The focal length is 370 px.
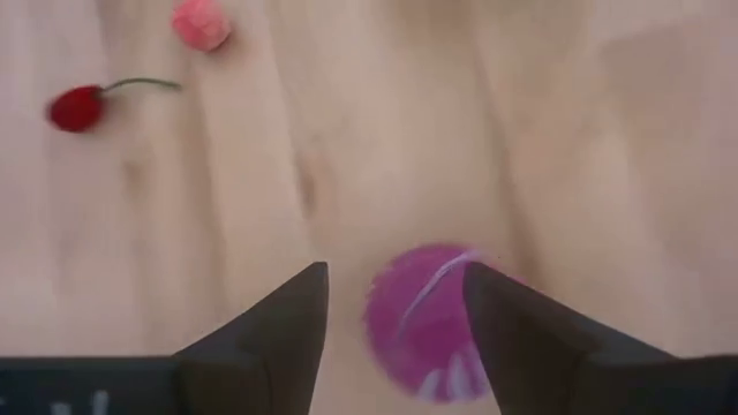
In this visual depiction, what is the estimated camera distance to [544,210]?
0.159m

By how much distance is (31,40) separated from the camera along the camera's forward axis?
20.9 cm

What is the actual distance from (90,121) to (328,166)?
12.7cm

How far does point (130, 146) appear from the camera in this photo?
19.2 cm

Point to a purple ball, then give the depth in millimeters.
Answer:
[429, 321], 139 millimeters

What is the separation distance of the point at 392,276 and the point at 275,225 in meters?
0.061

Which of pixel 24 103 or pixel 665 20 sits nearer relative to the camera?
pixel 665 20

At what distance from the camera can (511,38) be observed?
0.542 ft

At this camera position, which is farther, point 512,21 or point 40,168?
point 40,168

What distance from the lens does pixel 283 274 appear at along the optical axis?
174 millimetres

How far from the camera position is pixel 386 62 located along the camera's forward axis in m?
0.174

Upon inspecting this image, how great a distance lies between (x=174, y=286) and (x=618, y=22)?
235mm

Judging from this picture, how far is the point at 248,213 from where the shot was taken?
179 millimetres

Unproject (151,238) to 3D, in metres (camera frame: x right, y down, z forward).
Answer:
(-0.107, 0.014, 0.186)

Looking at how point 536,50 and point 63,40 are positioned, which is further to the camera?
point 63,40

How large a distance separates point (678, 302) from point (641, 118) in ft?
0.252

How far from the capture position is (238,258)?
0.583ft

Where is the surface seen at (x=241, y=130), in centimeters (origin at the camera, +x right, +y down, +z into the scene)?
(-6.1, -3.8, 18.3)
